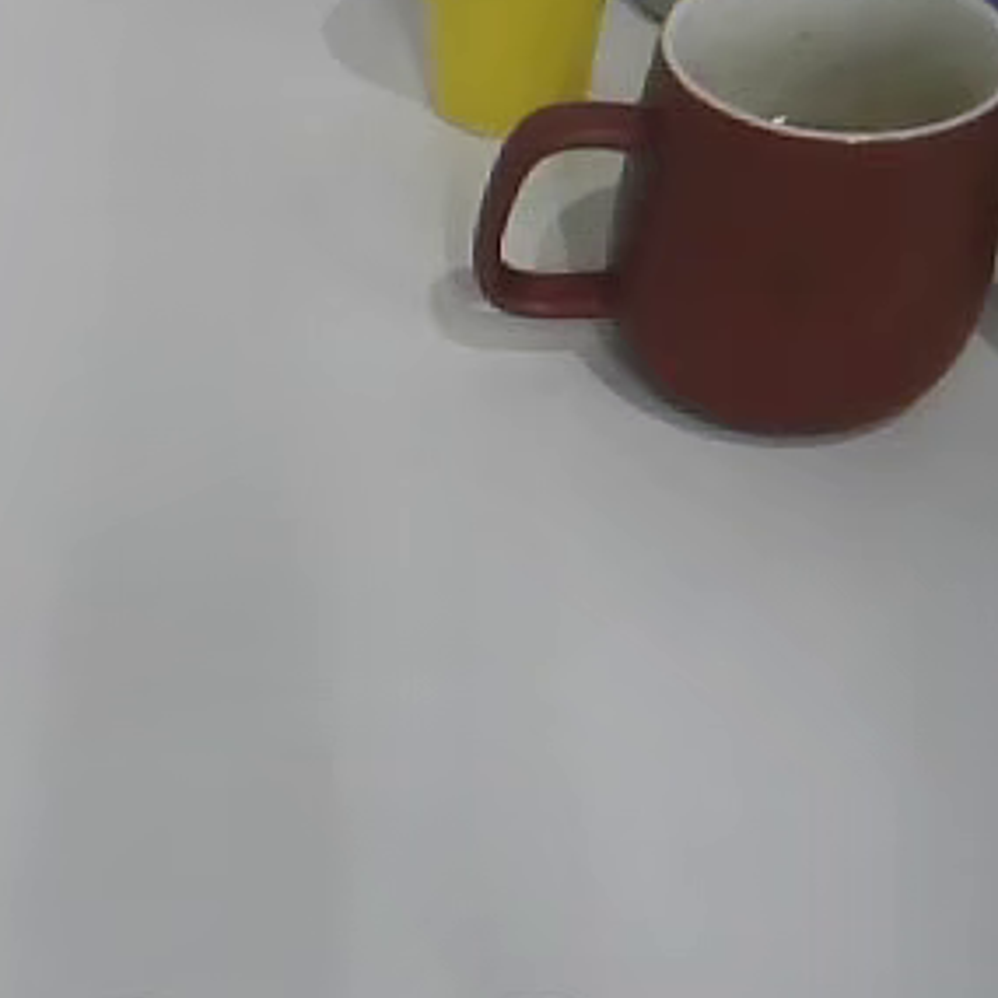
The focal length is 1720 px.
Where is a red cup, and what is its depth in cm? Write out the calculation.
Pixel: (817, 145)
Opposite edges: (553, 109), (992, 255)
Apparent size = sqrt((992 - 553)^2 + (255 - 109)^2) = 463 px
Actual size: about 10.3 cm
Depth = focal length * actual size / apparent size = 1720 * 10.3 / 463 = 38.3 cm
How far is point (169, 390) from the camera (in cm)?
43.6
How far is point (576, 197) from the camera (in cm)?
48.1
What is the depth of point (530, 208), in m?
0.48
